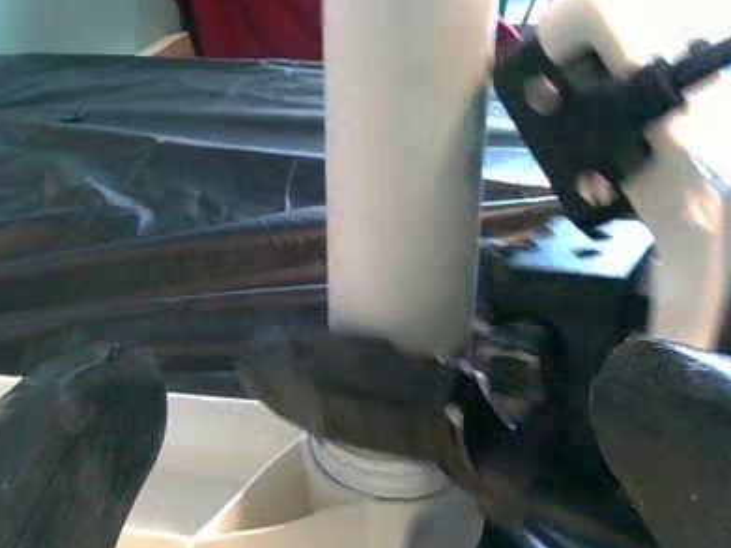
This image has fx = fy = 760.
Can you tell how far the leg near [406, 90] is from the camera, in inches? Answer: Somewhere near 5.5 in.
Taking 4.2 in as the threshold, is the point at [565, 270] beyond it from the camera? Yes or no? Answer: yes
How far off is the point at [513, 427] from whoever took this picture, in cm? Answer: It's roughly 15.6 cm from the lens.
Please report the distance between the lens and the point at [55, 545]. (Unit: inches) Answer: It's roughly 2.6 in from the lens.
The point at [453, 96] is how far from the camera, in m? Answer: I'd estimate 0.143 m.
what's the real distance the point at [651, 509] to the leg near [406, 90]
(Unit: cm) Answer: ~8.3 cm
